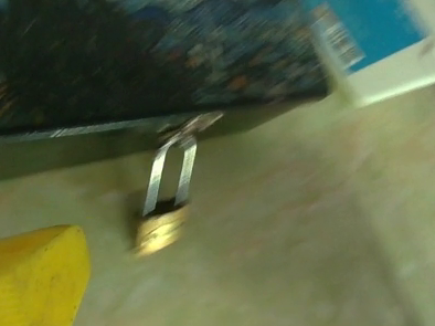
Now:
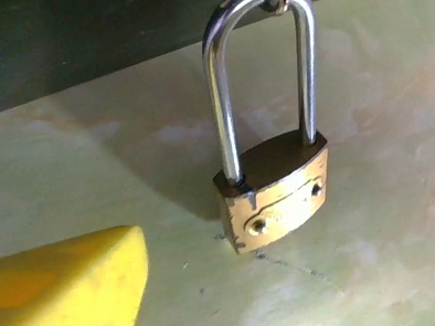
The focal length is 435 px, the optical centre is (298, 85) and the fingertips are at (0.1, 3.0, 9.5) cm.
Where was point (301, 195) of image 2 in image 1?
[173, 225]
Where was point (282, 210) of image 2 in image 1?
[161, 232]
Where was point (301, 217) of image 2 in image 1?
[169, 239]
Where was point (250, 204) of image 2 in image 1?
[149, 225]
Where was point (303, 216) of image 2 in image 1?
[169, 239]
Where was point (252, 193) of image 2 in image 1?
[152, 219]
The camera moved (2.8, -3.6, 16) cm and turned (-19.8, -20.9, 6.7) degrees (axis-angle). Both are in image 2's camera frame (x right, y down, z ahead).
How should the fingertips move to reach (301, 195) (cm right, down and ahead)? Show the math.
Match in image 1: (173, 225)
Lens distortion: small
Corrected for the turn = (173, 225) rotated by (19.8, 20.9, -6.7) degrees = (345, 71)
Disparity in y = 71 − 195 = -124 px
Pixels from centre = 71 − 85 = -14 px
Depth = (focal length × move down − pixels from centre × move ahead) / disparity = (435 × (-3.6) − (-14) × 16) / (-124) = (-1566 − (-224)) / (-124) = -1342 / (-124) = 10.8 cm
Right of the camera = (x − centre x) × depth / focal length = (301 − 298) × 10.8 / 435 = 0.1 cm
Down from the camera = (y − centre y) × depth / focal length = (195 − 85) × 10.8 / 435 = 2.7 cm
Offset = (right, down, depth) − fingertips = (0.1, 2.7, 10.8) − (0.1, 3.0, 9.5) = (0.0, -0.3, 1.3) cm
Between the fingers? maybe
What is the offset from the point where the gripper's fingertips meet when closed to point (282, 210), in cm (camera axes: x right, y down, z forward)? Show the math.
Match in image 1: (161, 232)
Lens distortion: small
Corrected for the turn = (161, 232) rotated by (19.8, 20.9, -6.7) degrees = (336, 77)
Disparity in y = 77 − 210 = -133 px
Pixels from centre = 77 − 85 = -8 px
Depth = (focal length × move down − pixels from centre × move ahead) / disparity = (435 × (-3.6) − (-8) × 16) / (-133) = (-1566 − (-128)) / (-133) = -1438 / (-133) = 10.8 cm
Right of the camera = (x − centre x) × depth / focal length = (282 − 298) × 10.8 / 435 = -0.4 cm
Down from the camera = (y − centre y) × depth / focal length = (210 − 85) × 10.8 / 435 = 3.1 cm
Offset = (right, down, depth) − fingertips = (-0.4, 3.1, 10.8) − (0.1, 3.0, 9.5) = (-0.5, 0.1, 1.3) cm
Between the fingers? maybe
